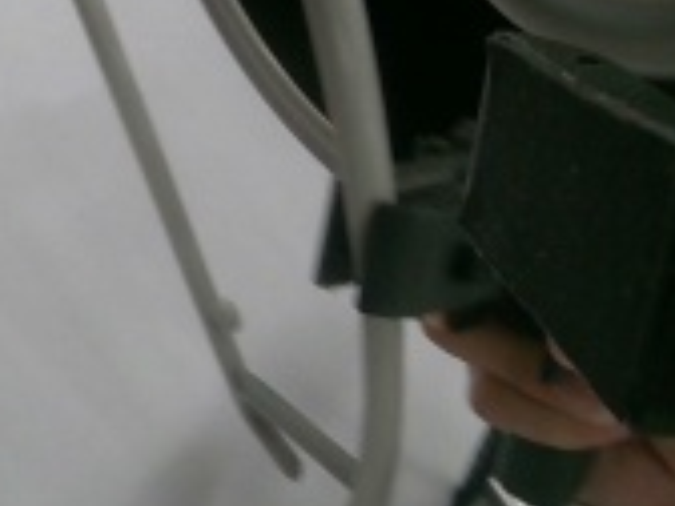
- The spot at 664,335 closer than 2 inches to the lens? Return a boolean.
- False
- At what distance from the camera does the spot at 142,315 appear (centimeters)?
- Looks like 34.5 centimeters.
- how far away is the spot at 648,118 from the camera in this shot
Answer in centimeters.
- It's roughly 9.2 centimeters from the lens.
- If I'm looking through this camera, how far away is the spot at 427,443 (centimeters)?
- It's roughly 47.0 centimeters from the lens.
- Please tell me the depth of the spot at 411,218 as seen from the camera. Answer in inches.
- It's about 6.6 inches away.
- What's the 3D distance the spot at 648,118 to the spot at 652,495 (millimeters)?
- It's about 219 millimeters.
